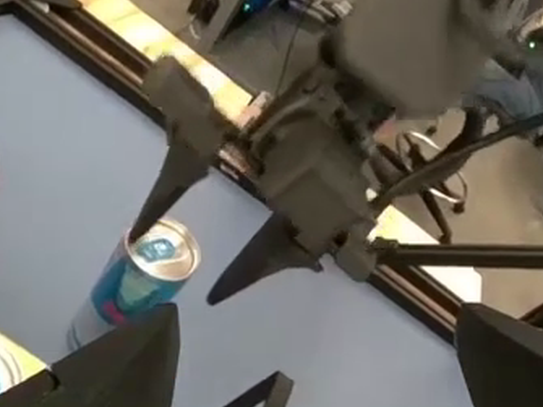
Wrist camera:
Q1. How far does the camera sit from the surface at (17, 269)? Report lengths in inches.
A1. 17.3 in.

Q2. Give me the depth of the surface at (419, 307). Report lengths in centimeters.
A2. I'd say 67.3 cm.

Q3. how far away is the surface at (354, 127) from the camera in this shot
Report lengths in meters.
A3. Looks like 0.271 m.

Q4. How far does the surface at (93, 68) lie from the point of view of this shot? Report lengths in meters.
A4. Its depth is about 0.615 m.

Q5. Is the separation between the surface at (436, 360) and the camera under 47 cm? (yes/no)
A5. no

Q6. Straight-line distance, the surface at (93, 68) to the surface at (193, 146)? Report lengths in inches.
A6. Somewhere around 14.6 in.

